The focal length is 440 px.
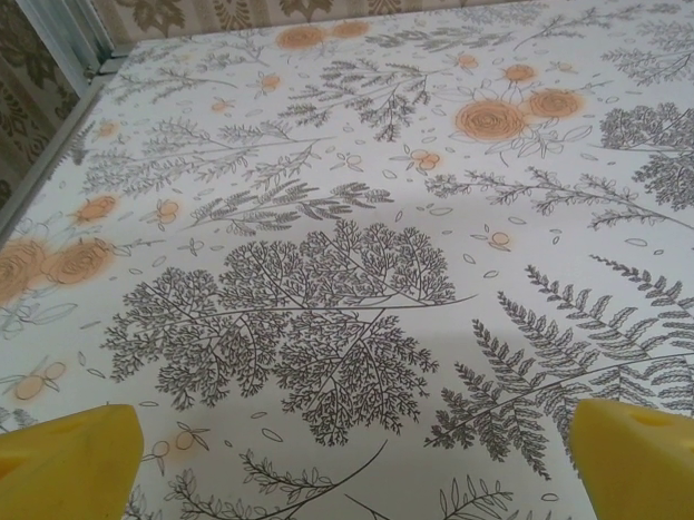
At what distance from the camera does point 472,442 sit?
15.0 centimetres

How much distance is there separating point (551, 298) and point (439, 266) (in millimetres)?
49

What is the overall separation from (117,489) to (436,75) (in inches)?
11.48

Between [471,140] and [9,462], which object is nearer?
[9,462]

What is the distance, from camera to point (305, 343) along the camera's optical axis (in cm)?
18.1

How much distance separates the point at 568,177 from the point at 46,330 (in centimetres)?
26.6

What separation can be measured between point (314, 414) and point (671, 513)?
115mm

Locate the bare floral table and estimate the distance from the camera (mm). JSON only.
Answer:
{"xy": [343, 163], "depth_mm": 249}

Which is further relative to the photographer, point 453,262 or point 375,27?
point 375,27

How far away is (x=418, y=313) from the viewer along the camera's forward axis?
0.602 feet

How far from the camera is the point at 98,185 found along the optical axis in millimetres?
262

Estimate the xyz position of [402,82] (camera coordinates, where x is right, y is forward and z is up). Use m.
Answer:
(0.038, 0.294, 0.120)

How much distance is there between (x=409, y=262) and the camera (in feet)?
0.657

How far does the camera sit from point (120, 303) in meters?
0.205

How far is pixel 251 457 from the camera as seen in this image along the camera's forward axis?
0.155m

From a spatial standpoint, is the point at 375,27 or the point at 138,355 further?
the point at 375,27

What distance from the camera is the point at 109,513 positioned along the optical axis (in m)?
0.083

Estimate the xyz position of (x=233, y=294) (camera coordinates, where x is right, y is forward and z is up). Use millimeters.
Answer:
(-52, 200, -16)
